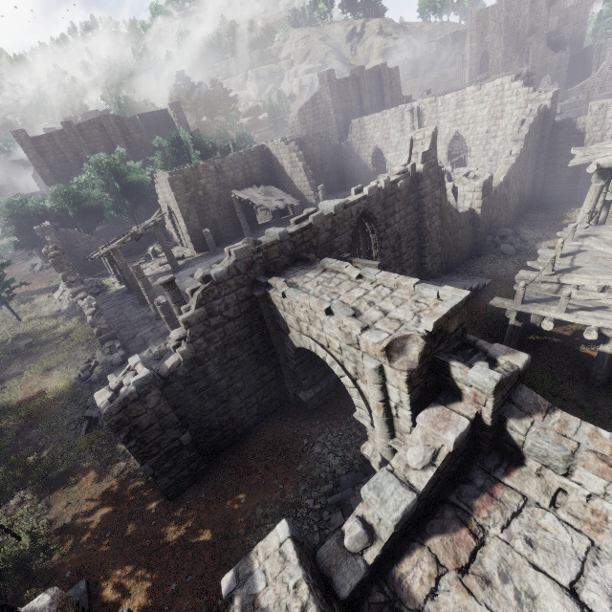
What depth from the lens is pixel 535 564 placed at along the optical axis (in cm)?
470

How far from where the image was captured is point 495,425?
19.3 feet

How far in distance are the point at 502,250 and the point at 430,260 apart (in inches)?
240

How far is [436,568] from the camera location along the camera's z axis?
16.2ft

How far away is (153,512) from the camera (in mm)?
8883

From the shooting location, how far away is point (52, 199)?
3133cm

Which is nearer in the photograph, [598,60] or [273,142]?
[273,142]

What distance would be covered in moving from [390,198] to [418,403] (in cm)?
927

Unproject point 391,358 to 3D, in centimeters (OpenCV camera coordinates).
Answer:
(162, 99, 581)

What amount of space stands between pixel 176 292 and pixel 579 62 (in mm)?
90531

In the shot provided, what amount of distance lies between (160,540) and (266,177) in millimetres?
29249

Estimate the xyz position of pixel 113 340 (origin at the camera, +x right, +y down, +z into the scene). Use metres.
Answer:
(-9.46, 1.71, 15.02)

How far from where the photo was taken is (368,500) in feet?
17.8

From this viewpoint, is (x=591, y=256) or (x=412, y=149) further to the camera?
(x=412, y=149)

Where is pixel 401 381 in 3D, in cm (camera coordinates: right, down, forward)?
(180, 142, 580)

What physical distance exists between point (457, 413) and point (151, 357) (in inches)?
518

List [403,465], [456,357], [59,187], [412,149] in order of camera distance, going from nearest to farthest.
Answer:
[403,465]
[456,357]
[412,149]
[59,187]

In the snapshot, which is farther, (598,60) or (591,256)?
(598,60)

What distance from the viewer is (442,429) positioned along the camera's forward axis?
18.4 feet

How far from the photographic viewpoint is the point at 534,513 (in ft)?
17.2

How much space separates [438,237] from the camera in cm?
1538

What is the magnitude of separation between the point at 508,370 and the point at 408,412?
77.4 inches

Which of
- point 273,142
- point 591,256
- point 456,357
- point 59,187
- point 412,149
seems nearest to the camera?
point 456,357
